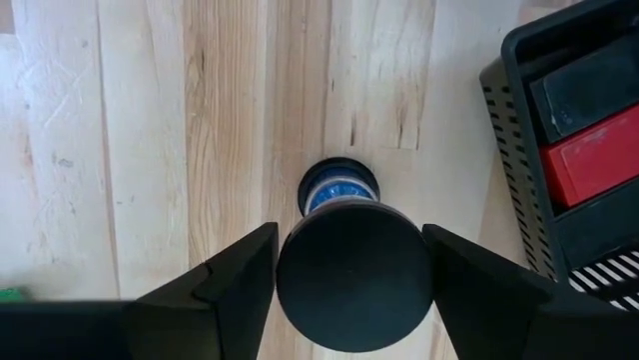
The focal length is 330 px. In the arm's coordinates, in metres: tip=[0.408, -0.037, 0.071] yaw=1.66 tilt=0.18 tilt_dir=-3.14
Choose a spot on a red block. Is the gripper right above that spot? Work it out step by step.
Red block: at (591, 161)
Going straight down, the gripper lands at: (351, 237)
Gap right in the image ≈ 0.130 m
Gap up in the image ≈ 0.018 m
Image right, in the arm's axes = (cos(yaw), sin(yaw)) = (cos(1.66), sin(1.66)) = (-0.089, 0.996)
Image up, in the arm's axes = (-sin(yaw), cos(yaw)) = (-0.996, -0.089)
Move = gap right * image right + gap up * image up = 0.130 * (-0.089, 0.996) + 0.018 * (-0.996, -0.089) = (-0.029, 0.128) m
Target = tip + move = (0.408, -0.037) + (-0.029, 0.128) = (0.379, 0.091) m
Length of the move = sqrt((-0.029)^2 + 0.128^2) = 0.131 m
Lined up (within 0.02 m)? 0.131 >= 0.02, so no
